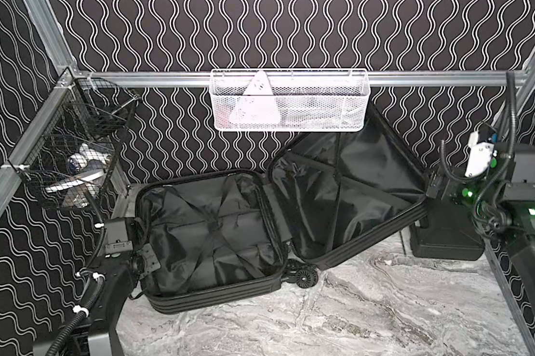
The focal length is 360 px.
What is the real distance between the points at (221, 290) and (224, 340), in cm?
13.4
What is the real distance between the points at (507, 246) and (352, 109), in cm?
56.8
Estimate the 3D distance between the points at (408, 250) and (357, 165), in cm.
29.4
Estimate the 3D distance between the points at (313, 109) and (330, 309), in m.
0.536
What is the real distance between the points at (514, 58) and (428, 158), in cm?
35.3
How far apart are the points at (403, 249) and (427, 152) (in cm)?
34.4
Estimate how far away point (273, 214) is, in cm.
101.6
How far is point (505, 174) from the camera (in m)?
0.549
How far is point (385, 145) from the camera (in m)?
0.957
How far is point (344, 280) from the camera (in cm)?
100.2
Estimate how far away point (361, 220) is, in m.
0.955
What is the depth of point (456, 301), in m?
0.964
